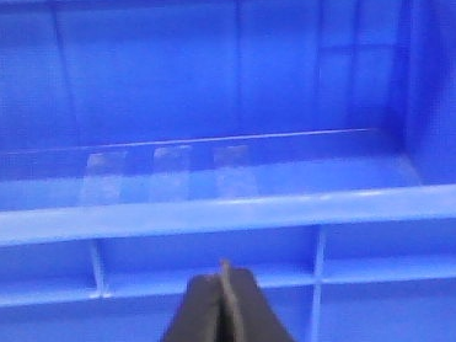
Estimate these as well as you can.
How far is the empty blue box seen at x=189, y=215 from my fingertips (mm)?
53 mm
